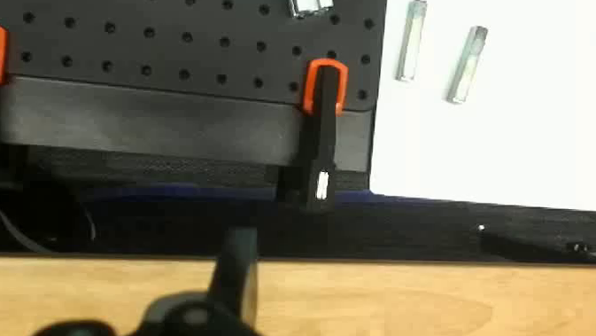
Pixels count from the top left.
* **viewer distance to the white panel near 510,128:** 538 mm
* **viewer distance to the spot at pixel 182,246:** 1292 mm
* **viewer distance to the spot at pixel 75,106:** 452 mm
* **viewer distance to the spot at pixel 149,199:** 1282 mm
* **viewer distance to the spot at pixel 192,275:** 448 mm
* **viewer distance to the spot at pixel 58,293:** 429 mm
